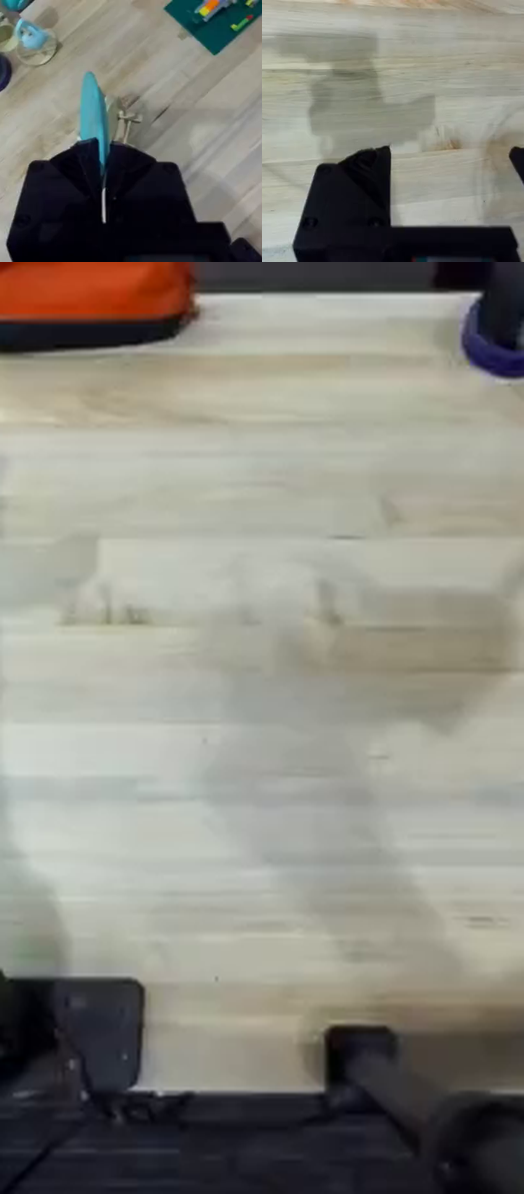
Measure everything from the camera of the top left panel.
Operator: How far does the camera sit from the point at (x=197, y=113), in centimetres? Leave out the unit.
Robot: 58.0
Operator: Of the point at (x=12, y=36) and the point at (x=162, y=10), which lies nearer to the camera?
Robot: point at (x=12, y=36)
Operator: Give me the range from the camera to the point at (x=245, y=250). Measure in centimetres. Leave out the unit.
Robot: 53.2
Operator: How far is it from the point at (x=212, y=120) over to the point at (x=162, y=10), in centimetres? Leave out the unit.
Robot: 27.5
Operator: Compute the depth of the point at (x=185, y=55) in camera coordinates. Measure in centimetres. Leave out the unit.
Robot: 59.9
